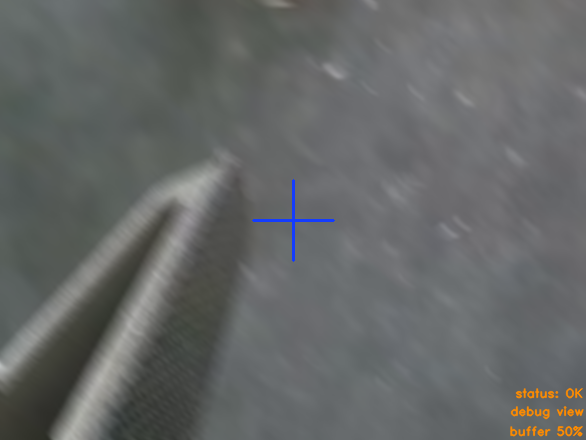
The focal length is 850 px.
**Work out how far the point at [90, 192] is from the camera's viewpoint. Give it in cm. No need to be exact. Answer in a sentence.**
In this image, the depth of the point at [90, 192] is roughly 43 cm.

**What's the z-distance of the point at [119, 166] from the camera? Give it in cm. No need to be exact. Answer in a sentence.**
Relative to the camera, the point at [119, 166] sits at a depth of 43 cm.

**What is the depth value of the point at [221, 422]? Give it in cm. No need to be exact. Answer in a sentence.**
The camera is separated from the point at [221, 422] by 34 cm.

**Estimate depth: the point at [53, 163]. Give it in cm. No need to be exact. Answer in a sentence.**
Along the camera's viewing axis, the point at [53, 163] is 45 cm out.

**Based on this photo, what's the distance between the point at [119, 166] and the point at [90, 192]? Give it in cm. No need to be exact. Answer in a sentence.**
The point at [90, 192] lies at a distance from the point at [119, 166] of about 2 cm.

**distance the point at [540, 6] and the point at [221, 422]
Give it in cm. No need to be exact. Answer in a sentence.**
The segment joining the point at [540, 6] and the point at [221, 422] has a length of 21 cm.

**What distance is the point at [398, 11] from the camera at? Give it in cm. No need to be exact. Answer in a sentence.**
The z-distance from the camera to the point at [398, 11] is 38 cm.

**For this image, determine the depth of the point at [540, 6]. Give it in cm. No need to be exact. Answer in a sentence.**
From where the picture was taken, the point at [540, 6] is about 34 cm away.

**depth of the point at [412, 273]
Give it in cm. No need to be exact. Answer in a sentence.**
The z-distance from the camera to the point at [412, 273] is 32 cm.

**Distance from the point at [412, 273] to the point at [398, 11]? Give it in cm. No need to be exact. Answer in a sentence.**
The 3D distance between the point at [398, 11] and the point at [412, 273] comes to 13 cm.

